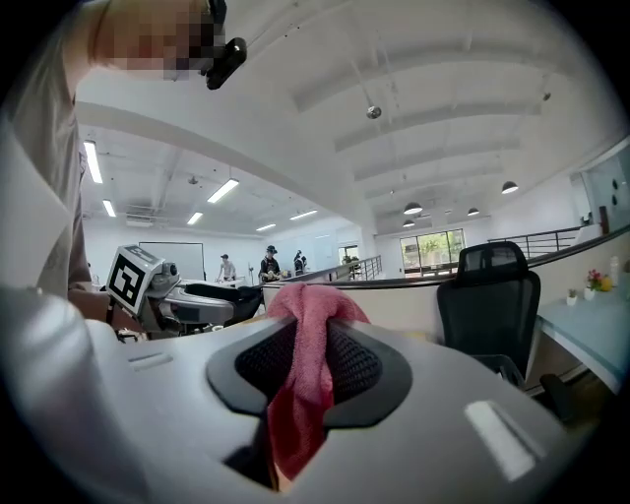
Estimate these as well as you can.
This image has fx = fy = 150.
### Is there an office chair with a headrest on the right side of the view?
Yes, a black one.

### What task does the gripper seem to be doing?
Picking up or handling a reddish-pink towel.

### Estimate depth: the surface at <260, 176>. Answer in metres. A rough figure will do.
1.5

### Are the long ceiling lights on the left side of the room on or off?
The long ceiling lights are on.

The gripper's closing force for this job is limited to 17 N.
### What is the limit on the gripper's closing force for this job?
The closing force is limited to 17 N.

